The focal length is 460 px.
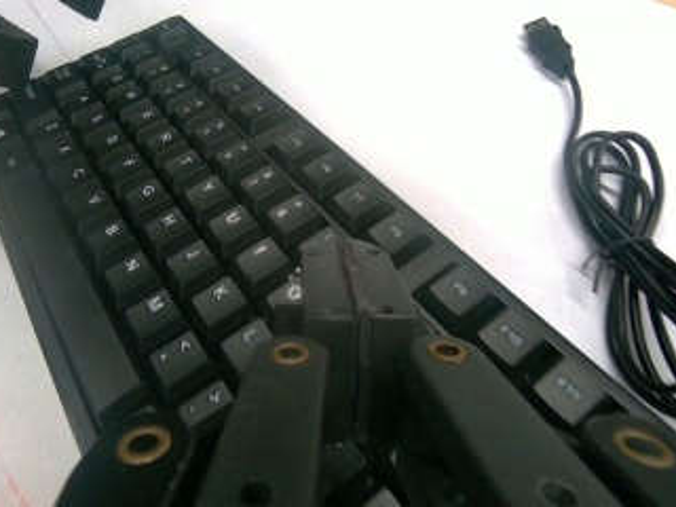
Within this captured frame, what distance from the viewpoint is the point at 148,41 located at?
0.766 ft

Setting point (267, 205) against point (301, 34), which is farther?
point (301, 34)

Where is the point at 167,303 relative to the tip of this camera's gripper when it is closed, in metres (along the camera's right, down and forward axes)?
(-0.053, 0.009, 0.028)

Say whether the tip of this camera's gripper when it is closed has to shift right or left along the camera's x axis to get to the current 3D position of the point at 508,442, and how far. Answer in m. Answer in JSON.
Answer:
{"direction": "right", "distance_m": 0.020}

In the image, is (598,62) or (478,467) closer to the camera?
(478,467)

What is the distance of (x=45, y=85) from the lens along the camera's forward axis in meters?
0.216

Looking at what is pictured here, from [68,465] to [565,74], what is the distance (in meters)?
0.268

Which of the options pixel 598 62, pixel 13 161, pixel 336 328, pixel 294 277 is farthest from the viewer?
pixel 598 62

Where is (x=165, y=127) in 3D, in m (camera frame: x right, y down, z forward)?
(-0.073, -0.054, 0.190)

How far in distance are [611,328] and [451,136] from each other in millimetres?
104

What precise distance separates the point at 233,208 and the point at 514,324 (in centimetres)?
9.8

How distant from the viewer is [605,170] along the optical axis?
0.632 feet

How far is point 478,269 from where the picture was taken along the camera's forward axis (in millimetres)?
147

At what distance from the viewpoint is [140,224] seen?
0.163m

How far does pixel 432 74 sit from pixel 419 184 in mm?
79

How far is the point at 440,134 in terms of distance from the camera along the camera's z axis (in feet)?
0.708

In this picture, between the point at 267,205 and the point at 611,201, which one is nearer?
the point at 267,205

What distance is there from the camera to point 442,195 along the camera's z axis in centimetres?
19.4

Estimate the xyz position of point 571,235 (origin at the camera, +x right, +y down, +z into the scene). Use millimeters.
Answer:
(88, -7, 182)

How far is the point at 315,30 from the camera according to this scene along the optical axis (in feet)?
0.881

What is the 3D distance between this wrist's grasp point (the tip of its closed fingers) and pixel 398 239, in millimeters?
45

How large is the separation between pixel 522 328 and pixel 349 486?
65 mm

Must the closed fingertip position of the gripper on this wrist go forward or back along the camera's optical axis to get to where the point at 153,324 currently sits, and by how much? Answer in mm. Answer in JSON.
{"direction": "forward", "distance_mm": 24}

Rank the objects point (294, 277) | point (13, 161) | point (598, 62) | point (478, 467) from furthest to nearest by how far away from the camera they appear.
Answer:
1. point (598, 62)
2. point (13, 161)
3. point (294, 277)
4. point (478, 467)

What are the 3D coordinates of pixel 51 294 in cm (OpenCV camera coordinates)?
(-9.6, 1.4, 14.6)

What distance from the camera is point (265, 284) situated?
0.145 m

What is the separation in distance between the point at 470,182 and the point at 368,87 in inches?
3.06
